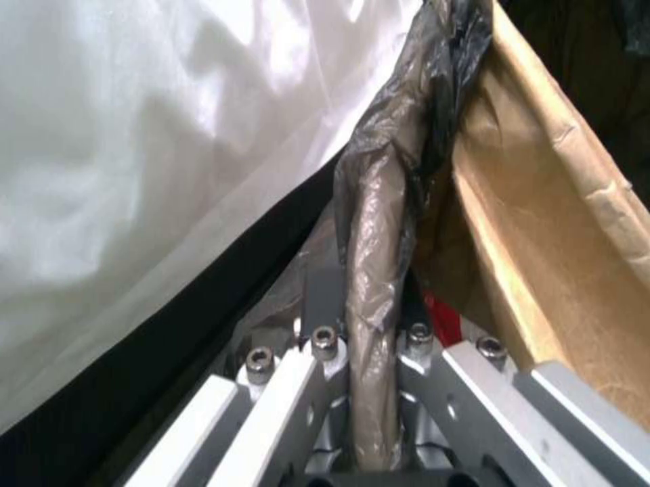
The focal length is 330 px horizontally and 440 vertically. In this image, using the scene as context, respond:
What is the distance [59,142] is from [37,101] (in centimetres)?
1.7

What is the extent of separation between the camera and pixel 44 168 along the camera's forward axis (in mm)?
162

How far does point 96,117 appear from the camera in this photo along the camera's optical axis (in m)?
0.172

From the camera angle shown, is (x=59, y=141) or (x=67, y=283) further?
(x=67, y=283)

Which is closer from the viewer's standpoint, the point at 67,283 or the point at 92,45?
the point at 92,45

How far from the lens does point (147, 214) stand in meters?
0.232

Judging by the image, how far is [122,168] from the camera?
19.7cm

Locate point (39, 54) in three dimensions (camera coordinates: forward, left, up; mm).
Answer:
(145, 127, 64)

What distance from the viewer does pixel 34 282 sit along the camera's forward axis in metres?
0.194

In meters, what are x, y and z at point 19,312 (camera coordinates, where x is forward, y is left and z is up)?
(0.199, 0.187, -0.031)

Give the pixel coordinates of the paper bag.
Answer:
[541,230]

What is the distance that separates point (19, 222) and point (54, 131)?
4.1cm

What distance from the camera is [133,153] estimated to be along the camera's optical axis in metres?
0.198

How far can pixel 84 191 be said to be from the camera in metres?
0.184

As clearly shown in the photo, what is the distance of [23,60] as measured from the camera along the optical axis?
0.141 metres

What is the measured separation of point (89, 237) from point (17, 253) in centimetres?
3.6
